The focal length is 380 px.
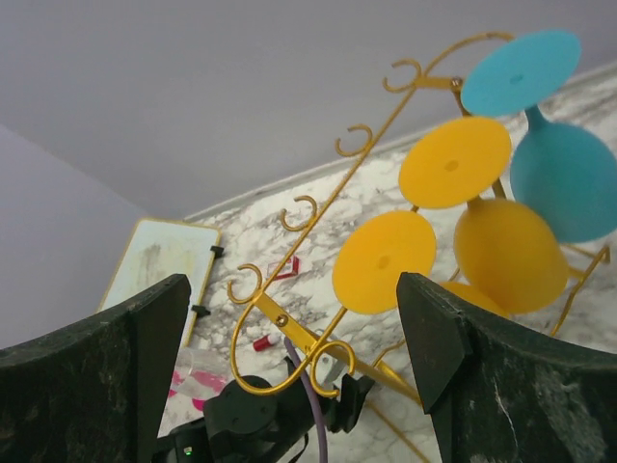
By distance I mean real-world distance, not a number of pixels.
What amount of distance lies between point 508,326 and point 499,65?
247 millimetres

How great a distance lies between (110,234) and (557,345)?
1073 mm

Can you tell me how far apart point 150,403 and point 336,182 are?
725 millimetres

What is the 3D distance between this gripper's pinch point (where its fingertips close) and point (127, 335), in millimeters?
67

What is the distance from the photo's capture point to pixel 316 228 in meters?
0.776

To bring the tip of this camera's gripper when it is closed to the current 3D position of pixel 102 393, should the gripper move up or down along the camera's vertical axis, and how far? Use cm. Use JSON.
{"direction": "down", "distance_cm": 1.8}

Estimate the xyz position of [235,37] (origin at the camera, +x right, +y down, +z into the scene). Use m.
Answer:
(-0.124, -0.325, 0.625)

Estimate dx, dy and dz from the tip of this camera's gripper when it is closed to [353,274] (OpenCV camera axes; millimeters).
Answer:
(35, 9, 100)

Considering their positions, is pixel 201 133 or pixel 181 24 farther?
pixel 201 133

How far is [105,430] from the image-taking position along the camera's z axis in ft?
0.282

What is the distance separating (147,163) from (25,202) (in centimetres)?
27.2

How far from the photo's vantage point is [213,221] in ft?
3.271

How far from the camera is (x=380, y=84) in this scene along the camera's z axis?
684 mm

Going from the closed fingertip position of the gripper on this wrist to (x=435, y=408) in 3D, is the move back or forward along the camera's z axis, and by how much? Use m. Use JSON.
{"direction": "back", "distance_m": 0.040}

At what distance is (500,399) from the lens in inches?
2.88

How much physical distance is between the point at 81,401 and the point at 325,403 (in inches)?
15.23

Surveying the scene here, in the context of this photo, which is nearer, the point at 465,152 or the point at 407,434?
the point at 465,152

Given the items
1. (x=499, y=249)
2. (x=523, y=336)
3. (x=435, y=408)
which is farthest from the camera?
(x=499, y=249)

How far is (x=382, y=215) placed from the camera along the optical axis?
0.865ft

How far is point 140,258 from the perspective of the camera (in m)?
0.869

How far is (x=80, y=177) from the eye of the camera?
0.950m

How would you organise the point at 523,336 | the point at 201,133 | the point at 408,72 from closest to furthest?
the point at 523,336 → the point at 408,72 → the point at 201,133

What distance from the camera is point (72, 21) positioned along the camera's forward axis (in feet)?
2.025

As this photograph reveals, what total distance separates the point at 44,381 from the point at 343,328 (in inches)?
23.11

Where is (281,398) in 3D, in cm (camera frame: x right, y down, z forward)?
(-3.1, 17.6, 40.1)

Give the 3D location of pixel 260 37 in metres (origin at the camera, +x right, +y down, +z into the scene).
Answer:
(-0.082, -0.324, 0.622)

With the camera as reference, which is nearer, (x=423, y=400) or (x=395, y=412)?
(x=423, y=400)
